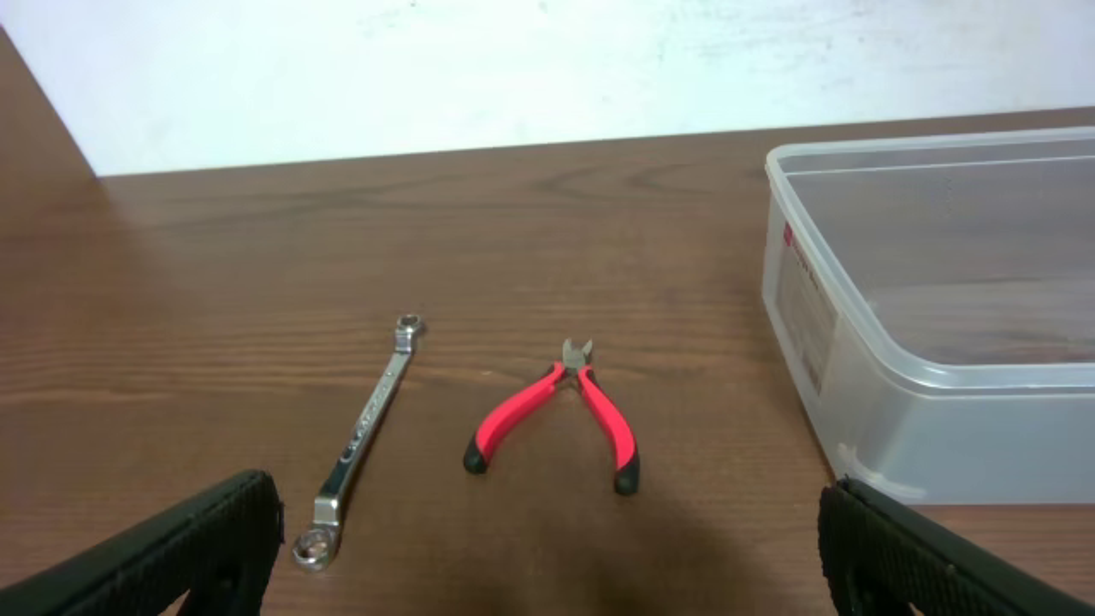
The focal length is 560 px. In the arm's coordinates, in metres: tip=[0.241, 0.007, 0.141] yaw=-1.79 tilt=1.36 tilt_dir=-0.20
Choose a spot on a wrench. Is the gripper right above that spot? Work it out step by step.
Wrench: pixel (317, 541)
Spot straight below the gripper: below the picture
Gap right in the picture ≈ -0.119 m
Gap up in the picture ≈ 0.080 m
Picture right, in the arm's axes = (cos(yaw), sin(yaw)) = (cos(-1.79), sin(-1.79)) = (-0.217, -0.976)
Picture up, in the arm's axes = (-sin(yaw), cos(yaw)) = (0.976, -0.217)
Move = gap right × picture right + gap up × picture up = -0.119 × (-0.217, -0.976) + 0.080 × (0.976, -0.217) = (0.104, 0.099) m
New position = tip + move = (0.241, 0.007) + (0.104, 0.099) = (0.345, 0.106) m
Length of the move = √(0.104² + 0.099²) = 0.144 m
Lined up (within 0.02 m)? 0.144 ≥ 0.02, so no
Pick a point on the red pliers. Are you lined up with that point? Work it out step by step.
Red pliers: pixel (515, 409)
Spot straight below the gripper: below the picture
Gap right in the picture ≈ -0.030 m
Gap up in the picture ≈ 0.148 m
Picture right, in the arm's axes = (cos(yaw), sin(yaw)) = (cos(-1.79), sin(-1.79)) = (-0.217, -0.976)
Picture up, in the arm's axes = (-sin(yaw), cos(yaw)) = (0.976, -0.217)
Move = gap right × picture right + gap up × picture up = -0.030 × (-0.217, -0.976) + 0.148 × (0.976, -0.217) = (0.151, -0.003) m
New position = tip + move = (0.241, 0.007) + (0.151, -0.003) = (0.392, 0.004) m
Length of the move = √(0.151² + (-0.003)²) = 0.151 m
Lined up (within 0.02 m)? 0.151 ≥ 0.02, so no
